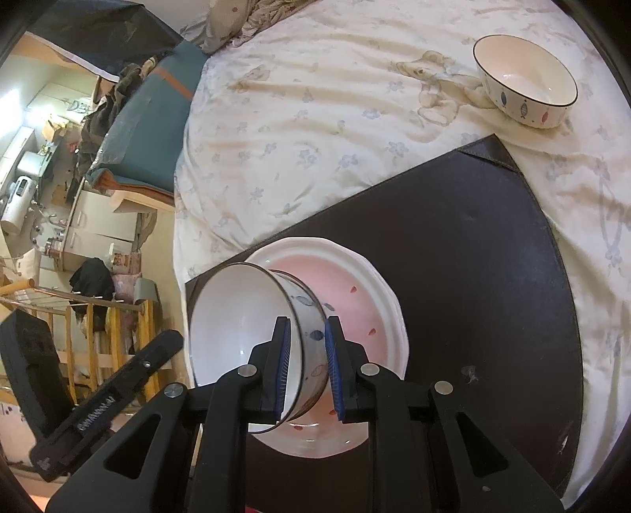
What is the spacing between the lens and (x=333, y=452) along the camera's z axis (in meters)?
0.148

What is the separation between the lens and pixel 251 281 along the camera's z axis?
6.64 inches

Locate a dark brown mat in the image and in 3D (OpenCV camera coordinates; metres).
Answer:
(473,256), at (0.138, -0.005, 0.165)

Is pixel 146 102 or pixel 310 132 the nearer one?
pixel 310 132

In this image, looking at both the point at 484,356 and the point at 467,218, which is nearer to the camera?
the point at 484,356

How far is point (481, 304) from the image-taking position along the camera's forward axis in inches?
6.06

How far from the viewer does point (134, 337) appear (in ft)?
4.877

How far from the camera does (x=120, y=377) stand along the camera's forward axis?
0.105 meters

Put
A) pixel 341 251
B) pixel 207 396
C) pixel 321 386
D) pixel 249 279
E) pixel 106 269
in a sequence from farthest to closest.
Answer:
pixel 106 269
pixel 341 251
pixel 249 279
pixel 321 386
pixel 207 396

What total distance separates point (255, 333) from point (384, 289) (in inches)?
3.99

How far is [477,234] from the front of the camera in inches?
6.51

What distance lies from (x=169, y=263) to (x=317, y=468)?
1631 mm

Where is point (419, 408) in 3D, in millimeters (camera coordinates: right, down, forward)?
(38, 48, 63)

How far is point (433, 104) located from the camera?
7.94 inches

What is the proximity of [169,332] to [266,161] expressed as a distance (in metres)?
0.271

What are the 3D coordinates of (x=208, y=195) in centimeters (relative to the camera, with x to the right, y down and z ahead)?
(-16.9, -11.8, 39.0)

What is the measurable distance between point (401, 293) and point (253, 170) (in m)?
0.277

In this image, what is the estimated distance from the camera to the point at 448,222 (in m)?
0.182
